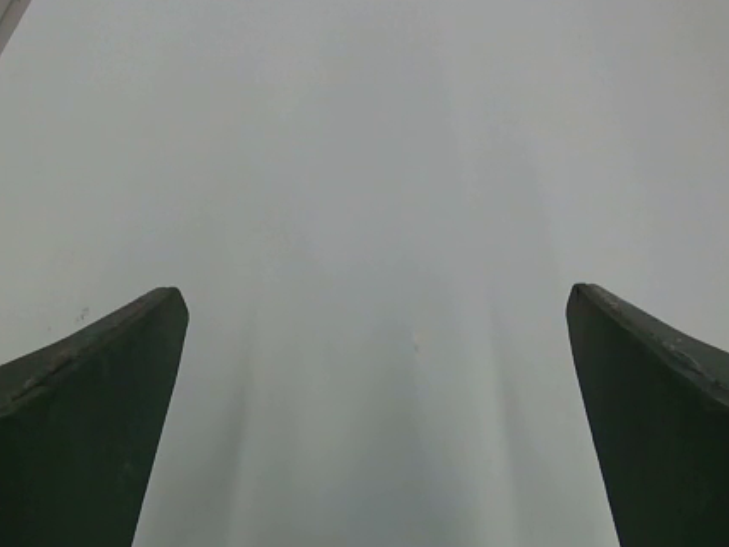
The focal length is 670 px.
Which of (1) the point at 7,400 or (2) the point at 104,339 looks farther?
(2) the point at 104,339

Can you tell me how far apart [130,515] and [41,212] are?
233mm

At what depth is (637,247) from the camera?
0.882 feet

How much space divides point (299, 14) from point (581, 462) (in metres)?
0.28

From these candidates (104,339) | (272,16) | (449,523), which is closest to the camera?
(104,339)

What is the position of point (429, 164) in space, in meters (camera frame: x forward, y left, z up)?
(0.305, -0.030, 0.050)

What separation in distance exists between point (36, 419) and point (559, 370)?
193 mm

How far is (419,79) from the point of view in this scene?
0.34m

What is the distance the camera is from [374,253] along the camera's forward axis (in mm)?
282

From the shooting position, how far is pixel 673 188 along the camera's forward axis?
282mm

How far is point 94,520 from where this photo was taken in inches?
4.28

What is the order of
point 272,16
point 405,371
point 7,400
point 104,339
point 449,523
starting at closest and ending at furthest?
point 7,400 < point 104,339 < point 449,523 < point 405,371 < point 272,16

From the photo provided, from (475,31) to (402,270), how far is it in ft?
0.52

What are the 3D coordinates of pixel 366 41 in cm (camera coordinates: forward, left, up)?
(35.9, -0.1, 12.7)

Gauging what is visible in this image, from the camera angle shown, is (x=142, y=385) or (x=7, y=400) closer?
(x=7, y=400)

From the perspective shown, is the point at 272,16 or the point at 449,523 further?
the point at 272,16

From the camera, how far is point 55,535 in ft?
0.32

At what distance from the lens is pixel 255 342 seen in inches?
10.44

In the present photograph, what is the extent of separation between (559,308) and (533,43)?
0.16 metres

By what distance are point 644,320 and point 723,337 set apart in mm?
149

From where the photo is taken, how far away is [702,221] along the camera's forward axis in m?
0.27

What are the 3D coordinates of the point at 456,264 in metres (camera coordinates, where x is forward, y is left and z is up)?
(0.274, -0.038, 0.004)

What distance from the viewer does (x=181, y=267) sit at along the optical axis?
0.29 meters
